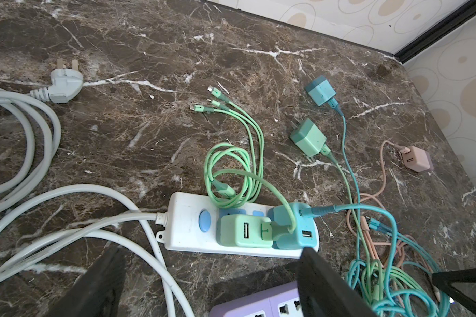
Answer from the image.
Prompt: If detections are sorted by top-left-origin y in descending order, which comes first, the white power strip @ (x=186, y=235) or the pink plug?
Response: the white power strip

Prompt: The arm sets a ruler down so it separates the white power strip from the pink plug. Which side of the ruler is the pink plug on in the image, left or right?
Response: right

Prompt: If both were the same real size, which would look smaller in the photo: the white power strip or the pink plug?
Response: the pink plug

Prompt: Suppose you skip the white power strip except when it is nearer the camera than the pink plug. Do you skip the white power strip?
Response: no

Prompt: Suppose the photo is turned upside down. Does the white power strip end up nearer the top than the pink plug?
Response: yes

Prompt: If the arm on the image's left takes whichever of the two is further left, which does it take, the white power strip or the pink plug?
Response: the white power strip

